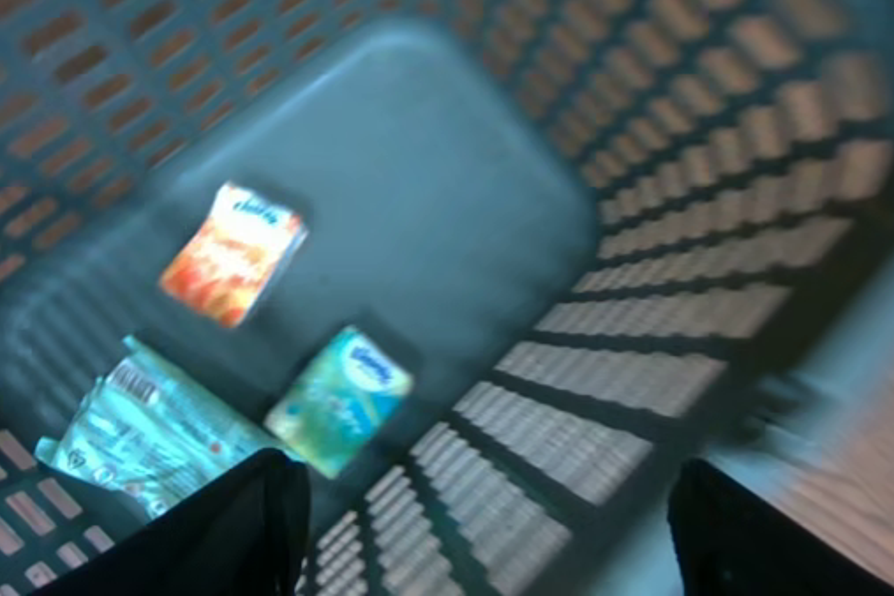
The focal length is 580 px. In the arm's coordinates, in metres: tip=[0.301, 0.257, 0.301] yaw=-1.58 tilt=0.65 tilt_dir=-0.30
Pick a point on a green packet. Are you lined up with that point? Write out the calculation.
Green packet: pixel (339, 402)
Spot straight below the gripper: (392, 404)
Error right in the image ≈ -0.031 m
Error up in the image ≈ 0.001 m
Image right, in the arm's axes = (cos(yaw), sin(yaw)) = (cos(-1.58), sin(-1.58)) = (-0.009, -1.000)
Image up, in the arm's axes = (-sin(yaw), cos(yaw)) = (1.000, -0.009)
Move = error right · image right + error up · image up = -0.031 · (-0.009, -1.000) + 0.001 · (1.000, -0.009) = (0.001, 0.031) m
New position = tip + move = (0.301, 0.257) + (0.001, 0.031) = (0.302, 0.288) m
Length of the move = √(0.001² + 0.031²) = 0.031 m
Lined up (within 0.02 m)? 0.031 ≥ 0.02, so no
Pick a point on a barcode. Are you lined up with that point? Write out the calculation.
Barcode: pixel (127, 378)
Spot straight below the gripper: (392, 404)
Error right in the image ≈ -0.150 m
Error up in the image ≈ 0.014 m
Image right, in the arm's axes = (cos(yaw), sin(yaw)) = (cos(-1.58), sin(-1.58)) = (-0.009, -1.000)
Image up, in the arm's axes = (-sin(yaw), cos(yaw)) = (1.000, -0.009)
Move = error right · image right + error up · image up = -0.150 · (-0.009, -1.000) + 0.014 · (1.000, -0.009) = (0.015, 0.150) m
New position = tip + move = (0.301, 0.257) + (0.015, 0.150) = (0.316, 0.407) m
Length of the move = √(0.015² + 0.150²) = 0.151 m
Lined up (within 0.02 m)? 0.151 ≥ 0.02, so no
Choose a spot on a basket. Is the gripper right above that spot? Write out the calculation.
Basket: pixel (626, 161)
Spot straight below the gripper: (392, 404)
Error right in the image ≈ 0.135 m
Error up in the image ≈ 0.149 m
Image right, in the arm's axes = (cos(yaw), sin(yaw)) = (cos(-1.58), sin(-1.58)) = (-0.009, -1.000)
Image up, in the arm's axes = (-sin(yaw), cos(yaw)) = (1.000, -0.009)
Move = error right · image right + error up · image up = 0.135 · (-0.009, -1.000) + 0.149 · (1.000, -0.009) = (0.148, -0.136) m
New position = tip + move = (0.301, 0.257) + (0.148, -0.136) = (0.449, 0.121) m
Length of the move = √(0.148² + (-0.136)²) = 0.201 m
Lined up (within 0.02 m)? 0.201 ≥ 0.02, so no
